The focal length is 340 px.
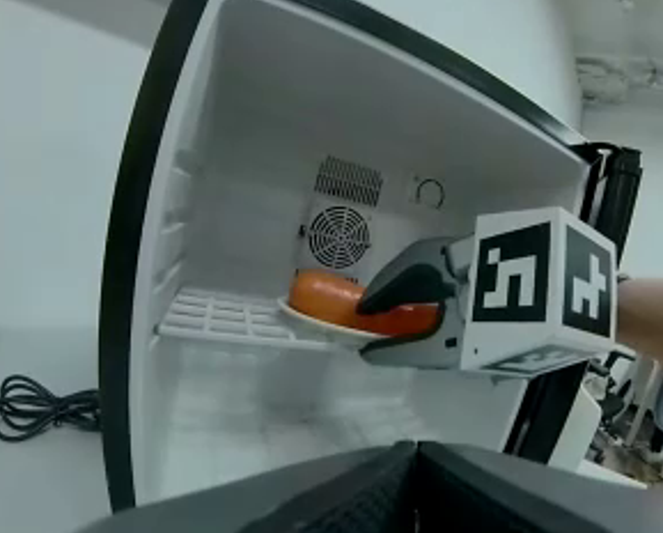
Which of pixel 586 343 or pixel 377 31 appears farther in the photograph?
pixel 377 31

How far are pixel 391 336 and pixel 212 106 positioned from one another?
264mm

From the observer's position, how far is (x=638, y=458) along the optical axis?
1.58m

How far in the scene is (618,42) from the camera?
1.87 metres

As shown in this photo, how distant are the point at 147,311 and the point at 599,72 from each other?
374.0 centimetres

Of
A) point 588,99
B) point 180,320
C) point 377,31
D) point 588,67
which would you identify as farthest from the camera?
point 588,99

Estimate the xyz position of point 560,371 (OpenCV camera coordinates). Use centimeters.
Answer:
(24.6, 11.7, 31.4)

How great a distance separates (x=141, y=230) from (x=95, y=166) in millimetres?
565

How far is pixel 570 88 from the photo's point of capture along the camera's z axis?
2.30 meters

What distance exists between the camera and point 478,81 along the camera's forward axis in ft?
0.80

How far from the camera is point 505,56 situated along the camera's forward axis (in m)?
1.44

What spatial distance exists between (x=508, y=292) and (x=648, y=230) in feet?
11.95

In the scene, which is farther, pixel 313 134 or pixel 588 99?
pixel 588 99

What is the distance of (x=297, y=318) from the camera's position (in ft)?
1.09

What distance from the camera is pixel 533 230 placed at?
0.512ft

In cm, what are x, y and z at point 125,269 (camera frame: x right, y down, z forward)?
(-13.1, 0.2, 21.2)

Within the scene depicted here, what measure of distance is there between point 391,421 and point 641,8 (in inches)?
124.05

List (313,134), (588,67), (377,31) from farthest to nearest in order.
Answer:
(588,67) → (313,134) → (377,31)

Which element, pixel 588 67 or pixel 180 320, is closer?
pixel 180 320

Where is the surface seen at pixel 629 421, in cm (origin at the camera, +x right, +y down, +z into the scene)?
(221.3, 122.2, 187.8)

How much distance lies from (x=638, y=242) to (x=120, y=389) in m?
3.76

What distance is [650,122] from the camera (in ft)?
7.78

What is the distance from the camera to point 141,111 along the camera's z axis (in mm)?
196
